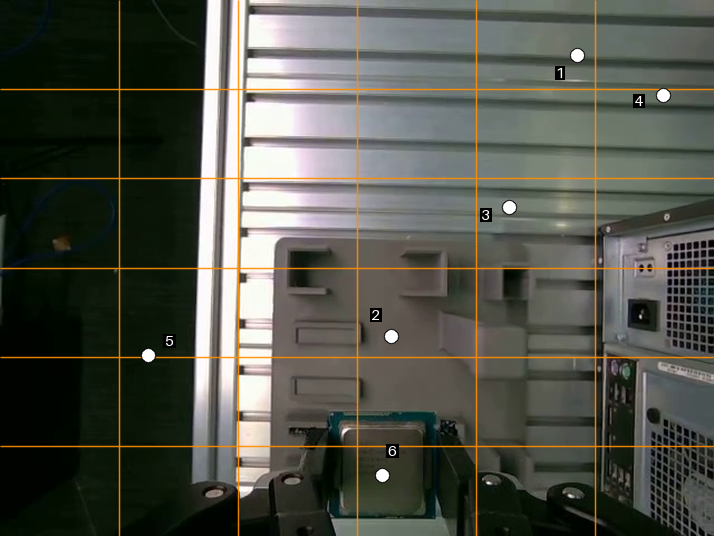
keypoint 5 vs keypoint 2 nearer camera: keypoint 2
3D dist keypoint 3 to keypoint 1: 151 millimetres
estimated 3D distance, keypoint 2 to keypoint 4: 325 millimetres
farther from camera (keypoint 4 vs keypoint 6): keypoint 4
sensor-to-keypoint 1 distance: 391 millimetres
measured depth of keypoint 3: 388 millimetres
